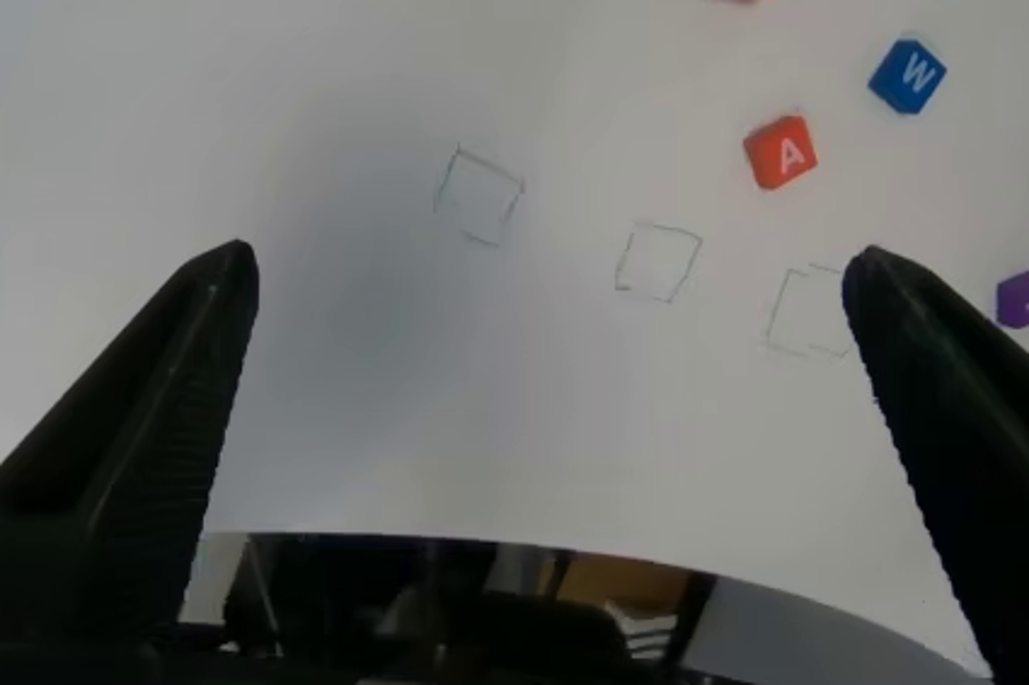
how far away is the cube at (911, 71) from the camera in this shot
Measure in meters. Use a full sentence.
The depth of the cube at (911, 71) is 0.425 m.

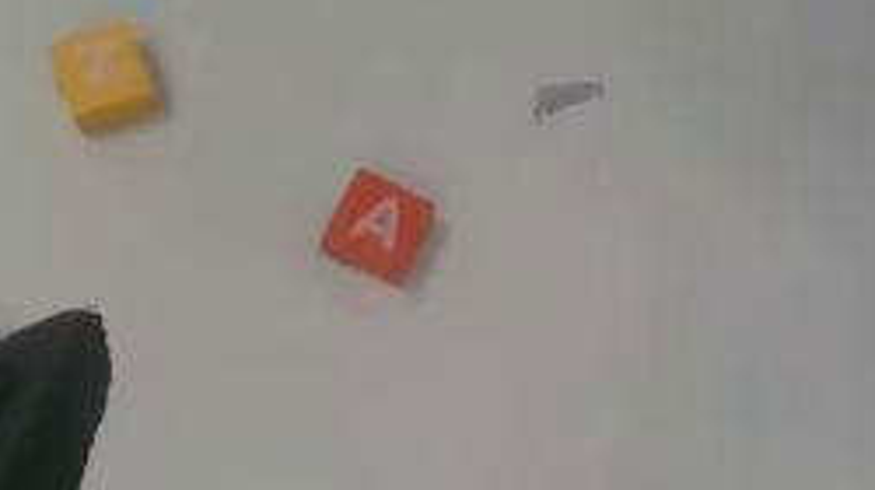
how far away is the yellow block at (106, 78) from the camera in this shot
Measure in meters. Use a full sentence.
The depth of the yellow block at (106, 78) is 0.391 m.

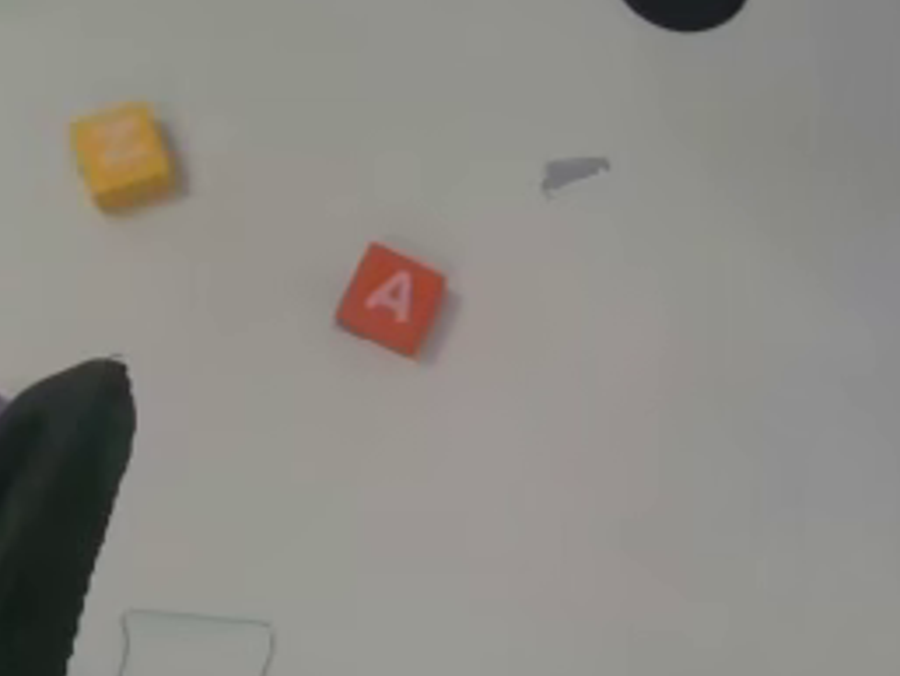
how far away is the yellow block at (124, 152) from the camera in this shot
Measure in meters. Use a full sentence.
The depth of the yellow block at (124, 152) is 0.402 m.

